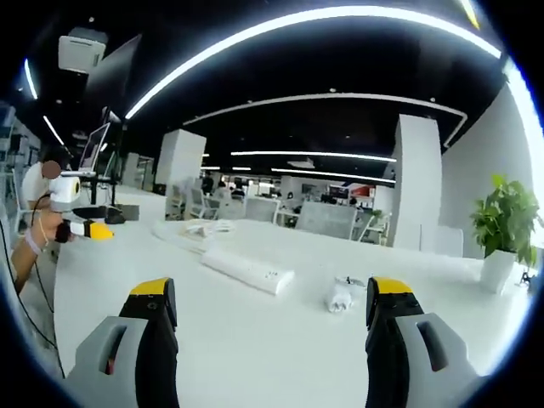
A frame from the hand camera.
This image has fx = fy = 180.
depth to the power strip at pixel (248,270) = 34 centimetres
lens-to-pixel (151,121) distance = 416 centimetres
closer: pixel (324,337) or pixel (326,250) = pixel (324,337)
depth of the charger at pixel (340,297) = 25 centimetres
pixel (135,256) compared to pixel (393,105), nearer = pixel (135,256)
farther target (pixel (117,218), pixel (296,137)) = pixel (296,137)
